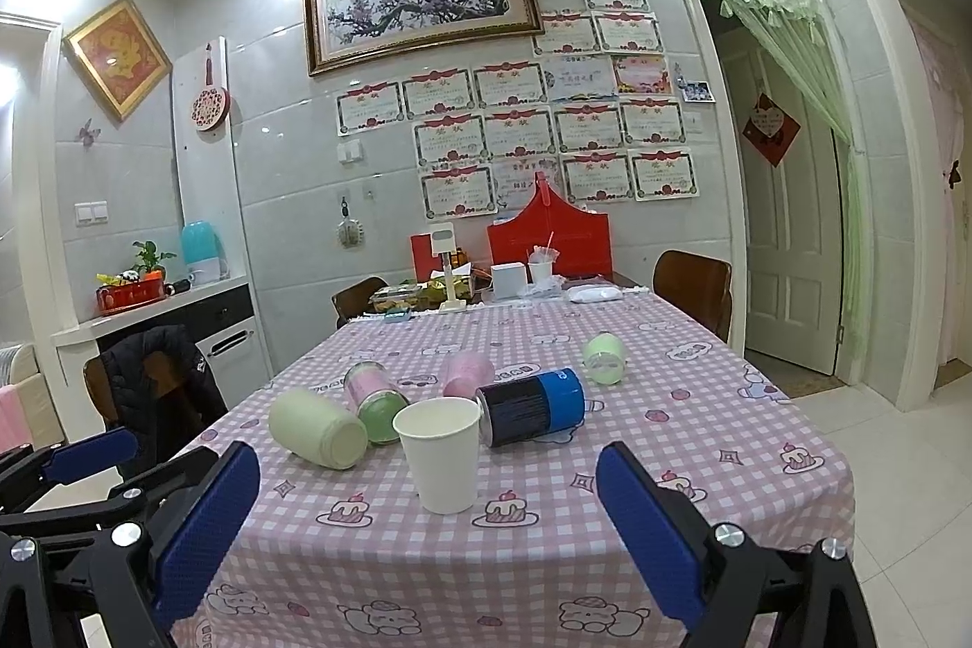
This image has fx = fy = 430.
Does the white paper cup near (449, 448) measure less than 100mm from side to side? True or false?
True.
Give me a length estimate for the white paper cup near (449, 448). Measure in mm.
105
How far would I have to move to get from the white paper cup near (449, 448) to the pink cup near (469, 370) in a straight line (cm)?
22.6
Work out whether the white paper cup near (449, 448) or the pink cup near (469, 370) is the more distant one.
pink cup
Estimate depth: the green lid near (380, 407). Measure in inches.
18.9
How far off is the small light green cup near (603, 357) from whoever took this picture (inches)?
21.2
